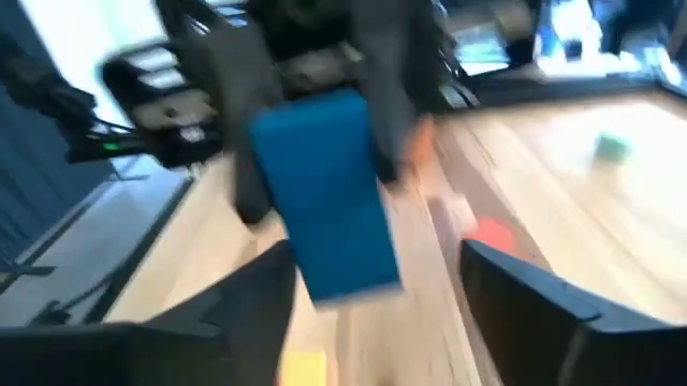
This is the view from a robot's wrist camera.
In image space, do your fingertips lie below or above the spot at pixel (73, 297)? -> Above
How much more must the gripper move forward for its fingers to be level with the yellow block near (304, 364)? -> 0.098 metres
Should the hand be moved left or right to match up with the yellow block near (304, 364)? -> Left
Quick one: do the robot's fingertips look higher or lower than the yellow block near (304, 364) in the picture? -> Higher
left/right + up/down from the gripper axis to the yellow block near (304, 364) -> 0.044 metres left / 0.149 metres down
